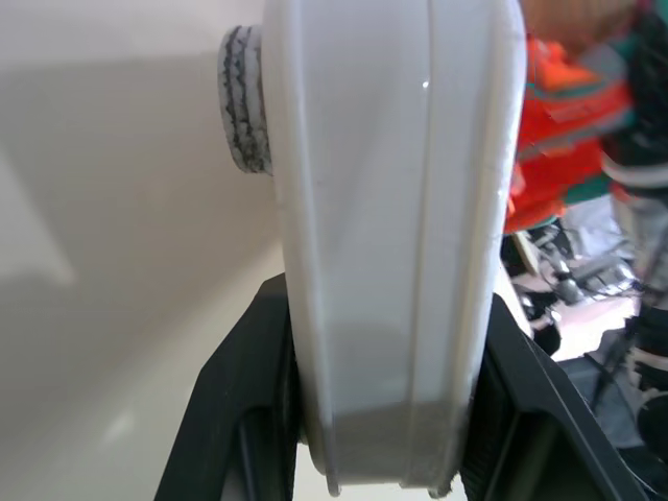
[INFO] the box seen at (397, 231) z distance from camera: 2 in
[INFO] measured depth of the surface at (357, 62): 2 in
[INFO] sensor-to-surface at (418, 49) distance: 2 in
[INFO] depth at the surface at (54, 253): 4 in
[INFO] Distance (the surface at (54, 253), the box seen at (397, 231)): 4 in
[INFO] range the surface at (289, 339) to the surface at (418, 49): 2 in
